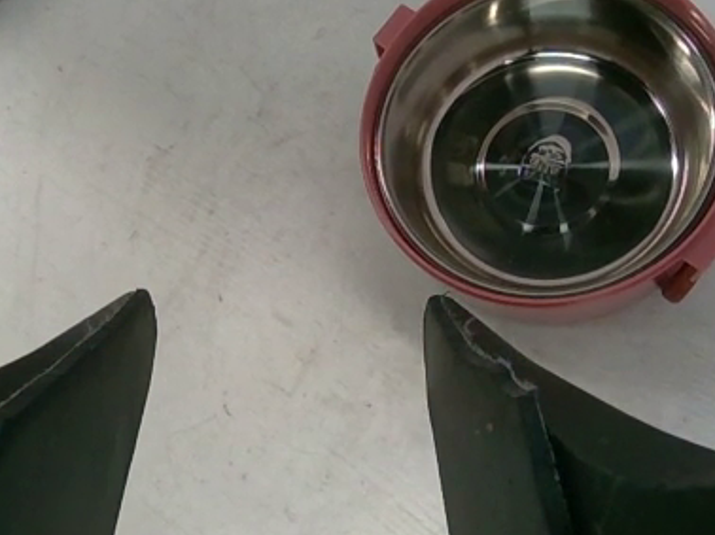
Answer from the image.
the spot at pixel (x=12, y=409) range from camera - 3.4 inches
the spot at pixel (x=16, y=450) distance from lens - 3.2 inches
distance camera to the spot at pixel (x=59, y=312) - 16.4 inches
estimated depth of the spot at pixel (x=475, y=46) - 13.0 inches
depth separation the spot at pixel (x=388, y=87) to the spot at pixel (x=182, y=140) - 3.7 inches
the spot at pixel (x=235, y=447) z distance from camera - 14.6 inches
